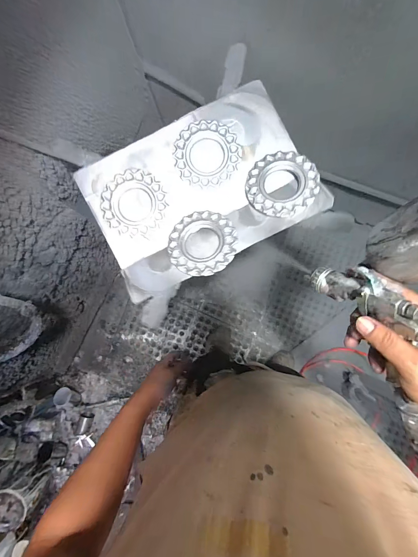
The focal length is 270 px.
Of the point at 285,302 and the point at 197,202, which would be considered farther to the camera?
the point at 285,302

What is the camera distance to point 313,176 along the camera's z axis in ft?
2.071

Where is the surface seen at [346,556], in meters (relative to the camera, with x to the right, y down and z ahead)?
(0.091, 0.184, 0.181)

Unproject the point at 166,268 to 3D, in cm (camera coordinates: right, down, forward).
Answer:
(-10.0, -2.4, 64.8)

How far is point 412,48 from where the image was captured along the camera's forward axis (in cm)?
59.8

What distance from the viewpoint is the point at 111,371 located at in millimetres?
1335

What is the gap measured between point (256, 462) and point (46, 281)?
2.674ft

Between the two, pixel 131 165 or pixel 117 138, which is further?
pixel 117 138

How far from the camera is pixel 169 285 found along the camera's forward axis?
0.630 metres

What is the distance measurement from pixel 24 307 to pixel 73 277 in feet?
1.300

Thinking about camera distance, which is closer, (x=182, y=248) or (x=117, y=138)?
(x=182, y=248)

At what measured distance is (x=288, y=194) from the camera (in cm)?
63.8

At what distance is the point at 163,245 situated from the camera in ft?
2.197

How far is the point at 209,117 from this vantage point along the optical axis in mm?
664

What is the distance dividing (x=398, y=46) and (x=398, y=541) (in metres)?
0.879

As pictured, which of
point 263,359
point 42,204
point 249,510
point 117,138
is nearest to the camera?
point 249,510

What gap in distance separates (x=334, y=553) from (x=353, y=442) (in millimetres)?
120

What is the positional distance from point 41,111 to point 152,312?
56.4 cm

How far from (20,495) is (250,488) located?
1.406 meters

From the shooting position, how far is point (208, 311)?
135.3 cm

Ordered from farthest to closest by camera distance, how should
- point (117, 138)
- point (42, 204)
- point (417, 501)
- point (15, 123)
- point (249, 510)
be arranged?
point (117, 138)
point (42, 204)
point (15, 123)
point (417, 501)
point (249, 510)

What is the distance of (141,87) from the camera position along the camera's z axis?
1023mm

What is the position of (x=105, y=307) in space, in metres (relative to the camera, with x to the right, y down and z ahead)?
(-0.497, 0.137, 1.315)
